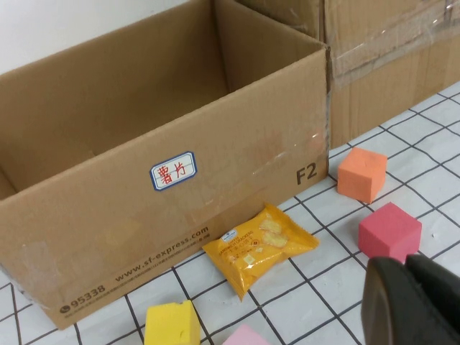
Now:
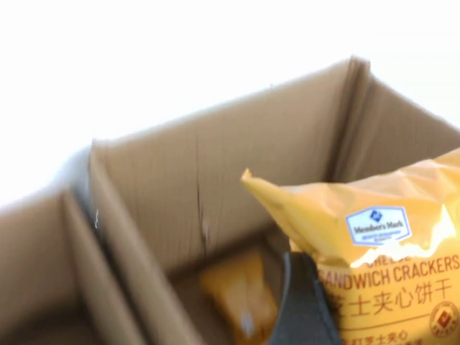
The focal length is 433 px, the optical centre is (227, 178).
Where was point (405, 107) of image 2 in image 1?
out of view
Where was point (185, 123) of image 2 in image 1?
out of view
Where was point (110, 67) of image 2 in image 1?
out of view
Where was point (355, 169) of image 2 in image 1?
out of view
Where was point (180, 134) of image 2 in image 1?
out of view
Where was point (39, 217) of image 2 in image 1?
[201, 13]
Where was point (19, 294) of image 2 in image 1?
[194, 80]
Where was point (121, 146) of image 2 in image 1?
out of view
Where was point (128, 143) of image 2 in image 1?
out of view
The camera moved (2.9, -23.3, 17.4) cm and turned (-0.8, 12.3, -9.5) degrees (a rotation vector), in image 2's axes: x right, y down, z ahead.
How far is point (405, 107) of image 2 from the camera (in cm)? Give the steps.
In image 1: out of view, so can't triangulate
Depth ≈ 37.1 cm
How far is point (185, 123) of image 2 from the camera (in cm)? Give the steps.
In image 1: out of view, so can't triangulate
Depth ≈ 32.7 cm
